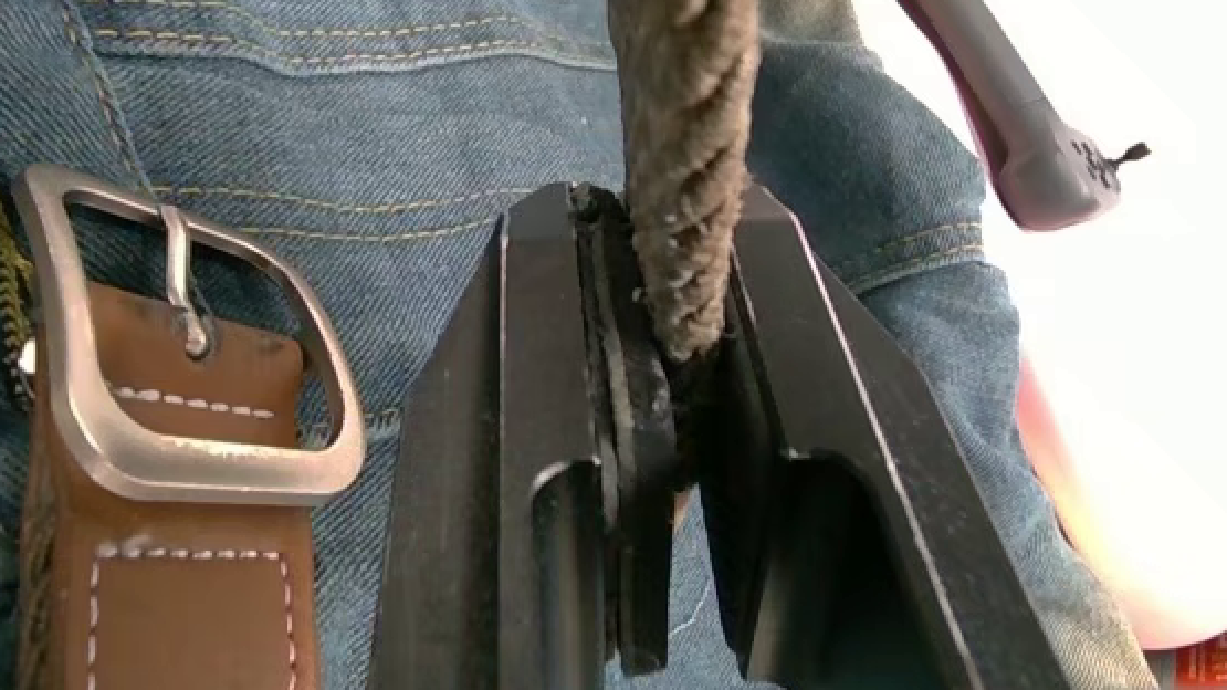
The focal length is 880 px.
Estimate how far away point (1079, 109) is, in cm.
47.3
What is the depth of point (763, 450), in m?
0.061
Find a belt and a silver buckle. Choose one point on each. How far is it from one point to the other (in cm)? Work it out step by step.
Belt: at (169, 649), depth ≈ 8.6 cm
Silver buckle: at (133, 461), depth ≈ 8.9 cm
Offset in the image plane ≈ 1.9 cm
Depth offset = 8.9 - 8.6 = 0.3 cm
Total distance = sqrt(offset in the image plane^2 + depth offset^2) = sqrt(1.9^2 + 0.3^2) = 1.9 cm
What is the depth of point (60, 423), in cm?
8.5
